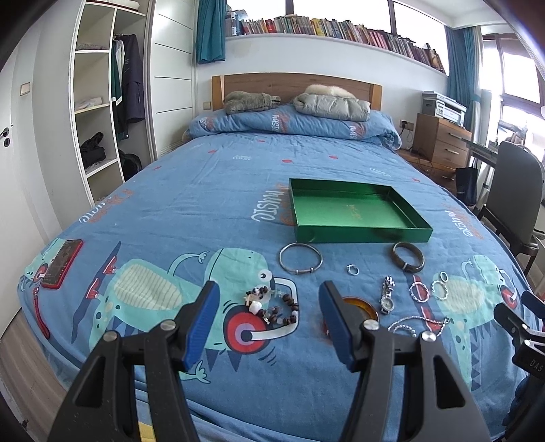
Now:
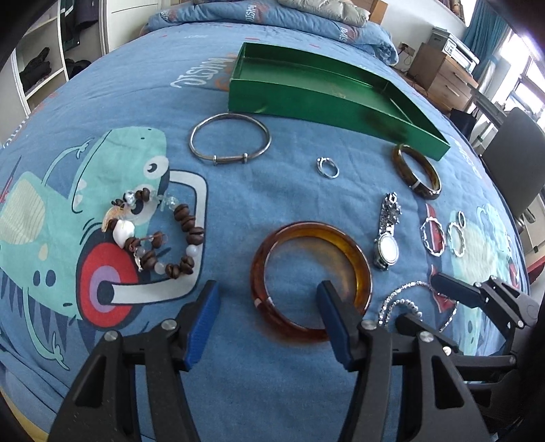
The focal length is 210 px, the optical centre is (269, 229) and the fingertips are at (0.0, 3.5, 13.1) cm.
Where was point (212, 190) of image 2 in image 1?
[298, 287]
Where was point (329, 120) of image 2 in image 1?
[351, 240]
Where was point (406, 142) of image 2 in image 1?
[401, 239]
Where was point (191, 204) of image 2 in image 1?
[290, 294]
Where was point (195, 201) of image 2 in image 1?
[291, 292]
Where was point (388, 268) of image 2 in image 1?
[388, 313]
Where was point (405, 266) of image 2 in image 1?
[399, 311]
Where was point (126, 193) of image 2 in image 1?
[255, 288]
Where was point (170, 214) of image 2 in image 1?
[280, 298]
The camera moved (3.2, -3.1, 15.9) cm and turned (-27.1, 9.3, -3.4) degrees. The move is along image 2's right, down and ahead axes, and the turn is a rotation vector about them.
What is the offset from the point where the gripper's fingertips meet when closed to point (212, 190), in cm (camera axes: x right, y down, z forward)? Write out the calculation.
In image 1: (298, 287)
Lens distortion: too large to triangulate
Estimated depth ≈ 14.2 cm
Right of the camera ≈ -4.1 cm
Down from the camera ≈ -2.7 cm
Offset = (right, down, depth) − fingertips = (-4.1, -2.7, 14.2) − (0.0, 3.5, 13.1) = (-4.1, -6.2, 1.1) cm
Would closing now pinch that exact spot? no
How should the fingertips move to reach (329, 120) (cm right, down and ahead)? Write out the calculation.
In image 1: (351, 240)
Lens distortion: too large to triangulate
Estimated depth ≈ 18.8 cm
Right of the camera ≈ 6.1 cm
Down from the camera ≈ -11.2 cm
Offset = (right, down, depth) − fingertips = (6.1, -11.2, 18.8) − (0.0, 3.5, 13.1) = (6.1, -14.7, 5.7) cm
Would closing now pinch that exact spot? no
